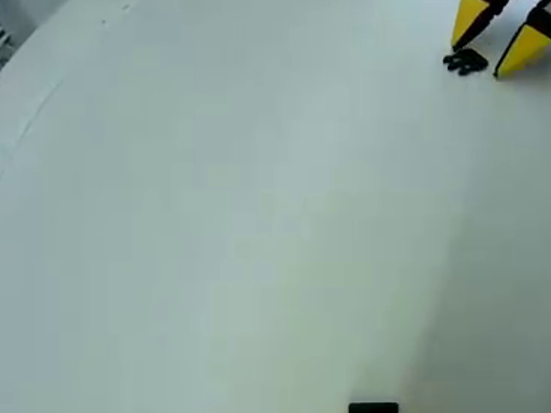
Relative to the camera, is the spot at (x=117, y=331) nearer than the buckle seen at (x=466, y=60)? (yes/no)
=> yes
Relative to the camera, is the spot at (x=307, y=334) nearer than the spot at (x=249, y=207)? (yes/no)
=> yes
Relative to the camera, is the white round table seen at (x=246, y=202) nearer than the spot at (x=428, y=409)? (yes/no)
=> no
Relative to the camera, is the spot at (x=174, y=265) nearer than the spot at (x=449, y=69)? (yes/no)
=> yes
Can you estimate how far the spot at (x=249, y=207) is from the buckle seen at (x=466, y=60), in cm?
=> roughly 17.8 centimetres
Estimate the distance from the camera to the spot at (x=484, y=47). Report lengths in cm.
=> roughly 19.1 centimetres
how far between the white round table seen at (x=246, y=202) and the spot at (x=174, y=265)
Report lengths in cm.
=> roughly 4.7 centimetres
